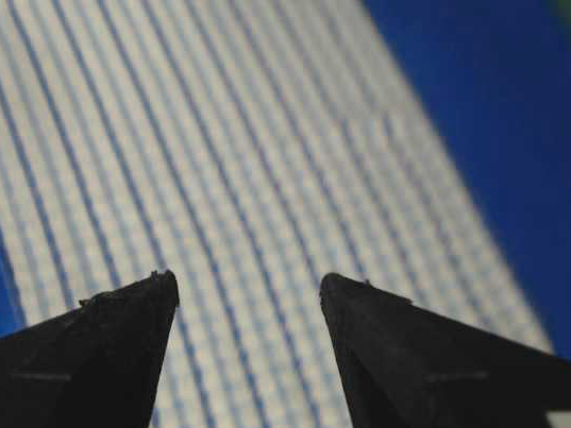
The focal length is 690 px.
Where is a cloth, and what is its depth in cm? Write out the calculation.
Position in the image: (248, 148)
Edge pixels: (12, 300), (407, 87)
Size in the image = √((407 − 12)² + (300 − 87)²) = 449 px
Physical size ≈ 27.0 cm
Depth = focal length × physical size / size in the image = 690 × 27.0 / 449 = 41.5 cm
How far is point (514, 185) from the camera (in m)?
0.414
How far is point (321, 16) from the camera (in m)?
0.452
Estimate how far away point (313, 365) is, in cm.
37.0
